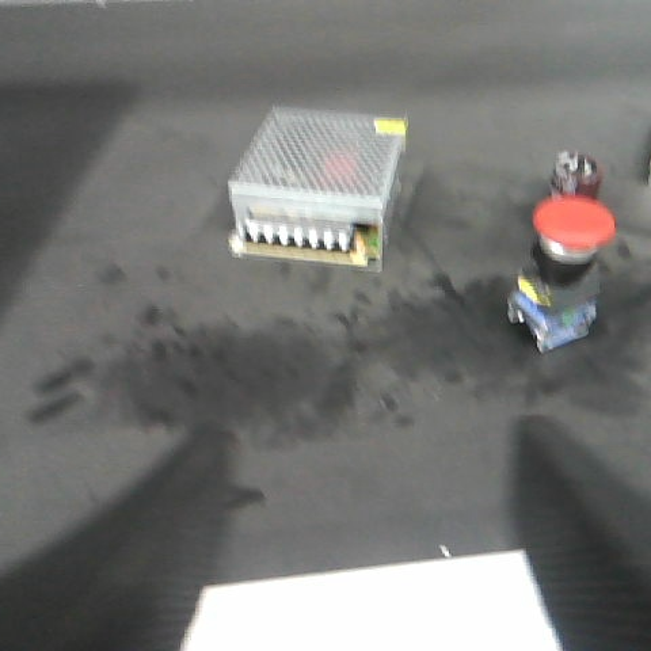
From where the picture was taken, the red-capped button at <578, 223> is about 32.8 centimetres away.
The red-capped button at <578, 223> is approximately 3.9 centimetres in width.
